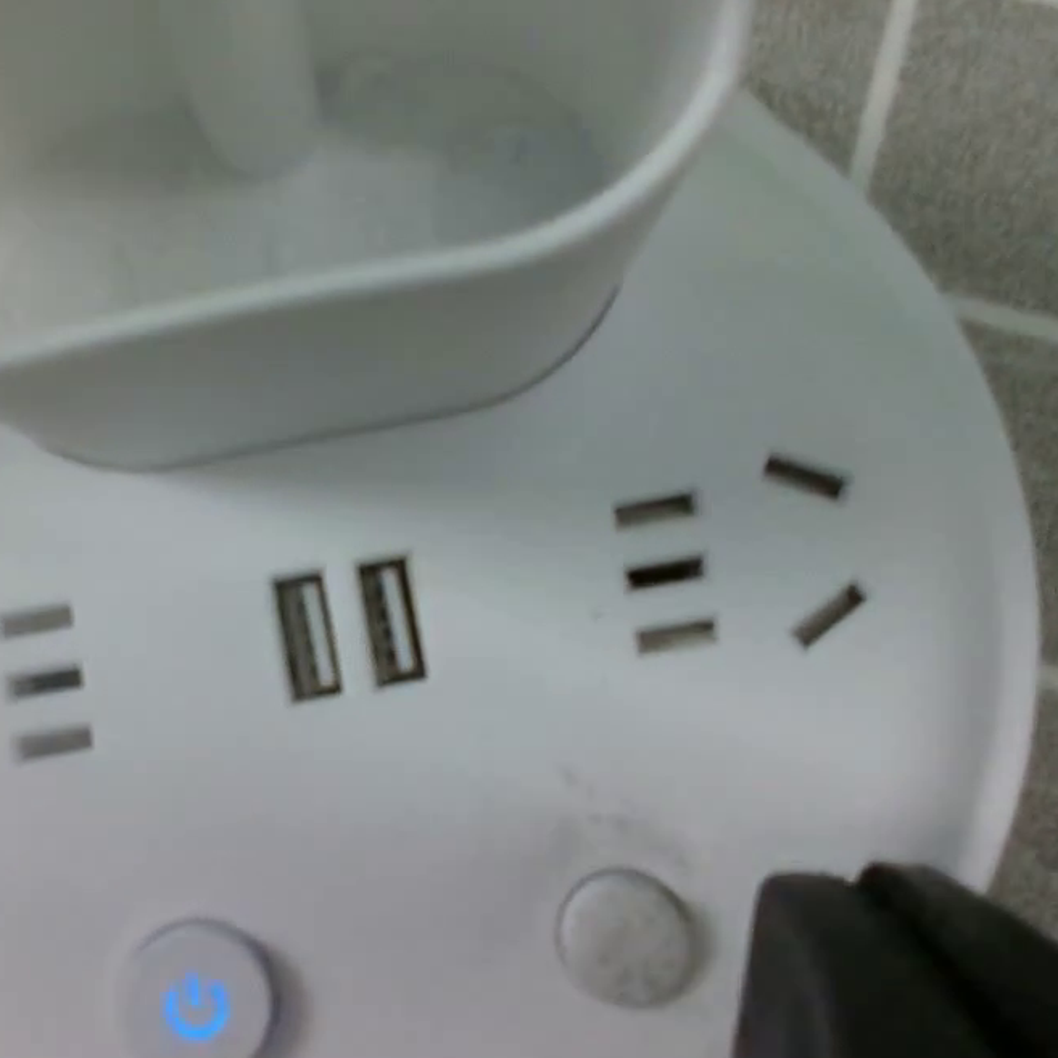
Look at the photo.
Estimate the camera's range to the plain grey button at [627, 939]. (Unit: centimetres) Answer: Roughly 14.1cm.
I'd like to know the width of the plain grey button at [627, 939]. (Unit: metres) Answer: Roughly 0.014m.
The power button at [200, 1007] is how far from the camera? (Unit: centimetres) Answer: I'd estimate 14.3cm.
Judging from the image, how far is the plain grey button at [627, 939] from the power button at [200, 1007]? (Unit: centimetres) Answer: Close to 4.2cm.
